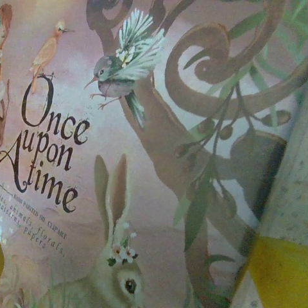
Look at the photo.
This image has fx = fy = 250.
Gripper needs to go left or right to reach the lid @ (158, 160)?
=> Right.
